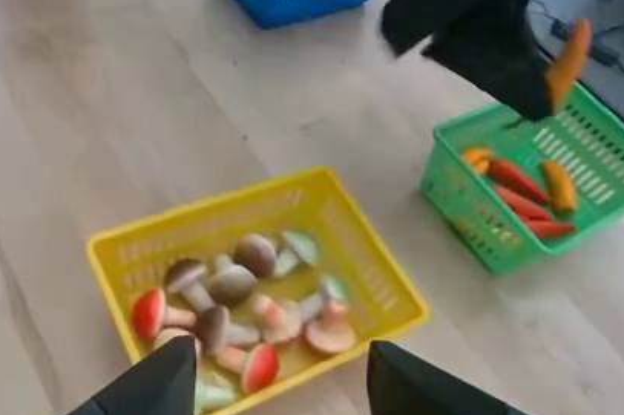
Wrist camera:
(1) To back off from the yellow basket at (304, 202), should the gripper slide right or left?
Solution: left
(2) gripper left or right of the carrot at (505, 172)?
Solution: left
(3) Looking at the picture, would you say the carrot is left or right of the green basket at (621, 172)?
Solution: left
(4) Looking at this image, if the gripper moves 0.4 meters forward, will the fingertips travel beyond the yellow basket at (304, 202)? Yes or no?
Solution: yes
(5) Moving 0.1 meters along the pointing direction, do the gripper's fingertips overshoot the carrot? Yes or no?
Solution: no
